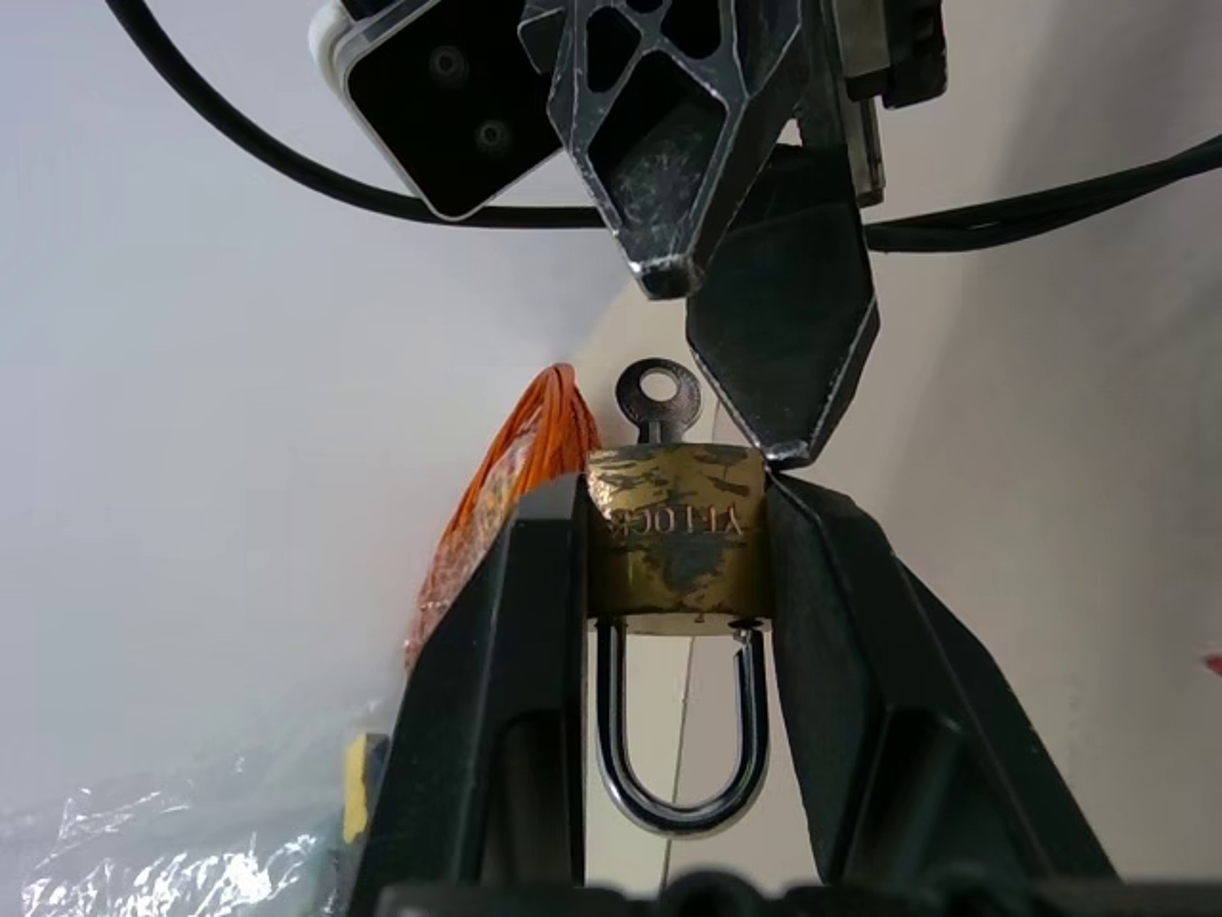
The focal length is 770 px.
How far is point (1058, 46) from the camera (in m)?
0.29
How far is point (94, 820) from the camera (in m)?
0.47
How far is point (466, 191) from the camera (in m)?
0.18
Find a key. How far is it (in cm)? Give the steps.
Pixel: (659, 405)
Edge pixels: (617, 400), (701, 400)
Size in the image = 701 - 617 = 84 px
True size: about 1.2 cm
Depth = focal length * true size / size in the image = 770 * 1.2 / 84 = 11.0 cm
